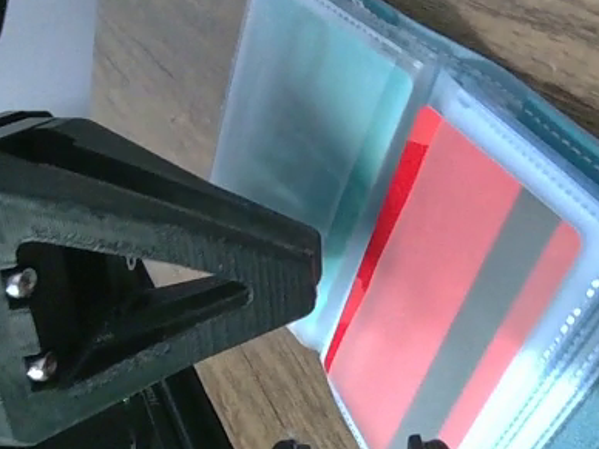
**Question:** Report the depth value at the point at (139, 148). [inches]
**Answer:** 6.4 in.

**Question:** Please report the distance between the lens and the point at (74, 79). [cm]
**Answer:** 56.2 cm.

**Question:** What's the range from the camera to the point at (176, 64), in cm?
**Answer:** 32.2 cm.

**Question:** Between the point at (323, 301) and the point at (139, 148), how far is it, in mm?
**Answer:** 65 mm.

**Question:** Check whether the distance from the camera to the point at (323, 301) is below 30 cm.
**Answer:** Yes.

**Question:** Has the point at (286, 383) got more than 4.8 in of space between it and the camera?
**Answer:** Yes.

